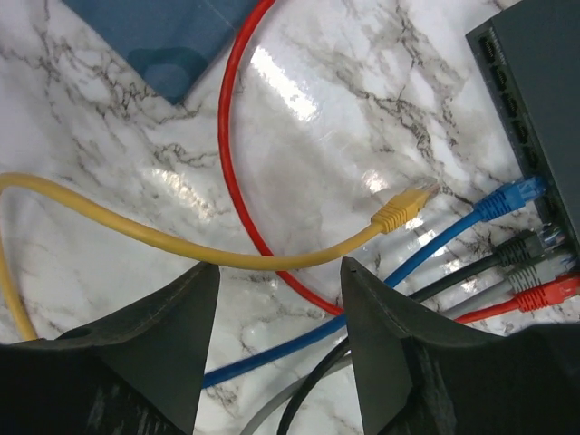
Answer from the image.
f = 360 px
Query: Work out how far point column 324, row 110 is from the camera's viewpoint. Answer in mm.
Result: About 189 mm
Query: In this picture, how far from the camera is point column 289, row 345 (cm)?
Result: About 16.4 cm
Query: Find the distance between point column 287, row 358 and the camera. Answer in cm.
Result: About 22.0 cm
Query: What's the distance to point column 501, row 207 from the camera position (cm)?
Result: About 18.1 cm
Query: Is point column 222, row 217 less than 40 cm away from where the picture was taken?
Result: Yes
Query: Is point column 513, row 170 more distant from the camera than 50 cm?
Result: No
